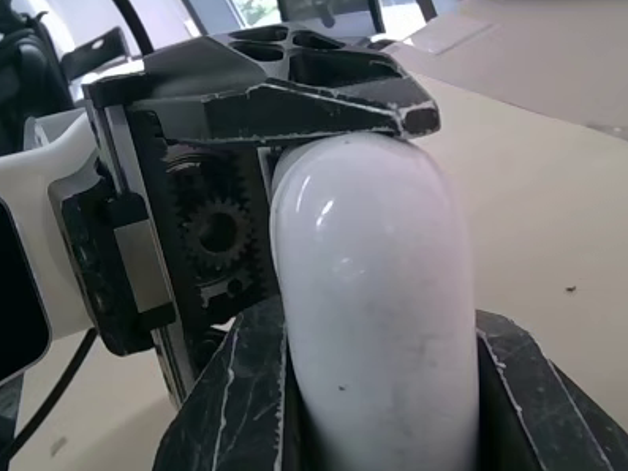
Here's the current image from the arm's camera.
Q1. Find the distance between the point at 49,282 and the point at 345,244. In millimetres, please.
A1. Just about 109 mm.

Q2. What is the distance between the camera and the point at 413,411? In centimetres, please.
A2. Roughly 6.3 cm from the viewpoint.

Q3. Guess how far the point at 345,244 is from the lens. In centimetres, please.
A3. Close to 6.3 cm.

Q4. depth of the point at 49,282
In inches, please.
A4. I'd say 5.9 in.

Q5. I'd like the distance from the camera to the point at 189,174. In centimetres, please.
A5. Maybe 12.5 cm.

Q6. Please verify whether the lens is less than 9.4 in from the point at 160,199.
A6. Yes

